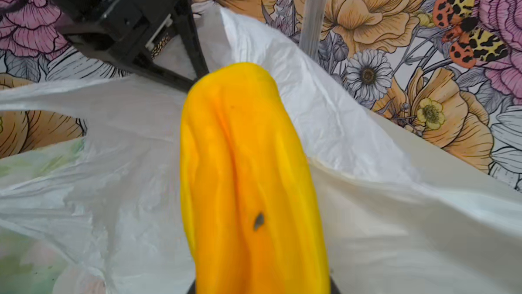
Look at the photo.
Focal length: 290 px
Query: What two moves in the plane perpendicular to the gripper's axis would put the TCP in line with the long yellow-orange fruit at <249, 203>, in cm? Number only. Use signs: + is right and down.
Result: [-0.5, -3.1]
